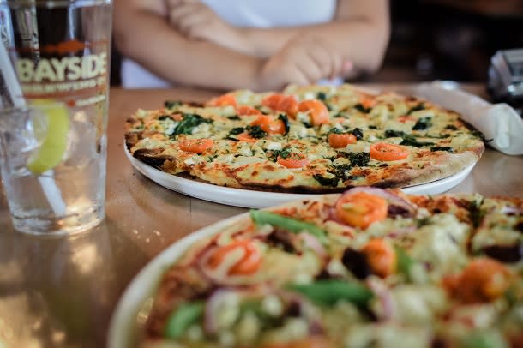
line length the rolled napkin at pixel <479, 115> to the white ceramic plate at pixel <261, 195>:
282 mm
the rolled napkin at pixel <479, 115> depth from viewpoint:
836 mm
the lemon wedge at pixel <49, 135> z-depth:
585 mm
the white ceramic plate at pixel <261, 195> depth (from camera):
656 mm
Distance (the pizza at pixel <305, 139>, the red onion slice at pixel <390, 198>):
216 mm
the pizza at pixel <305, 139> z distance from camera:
797 mm
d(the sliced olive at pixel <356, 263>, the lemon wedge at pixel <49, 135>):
219 mm
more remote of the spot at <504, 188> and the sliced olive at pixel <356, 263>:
the spot at <504, 188>
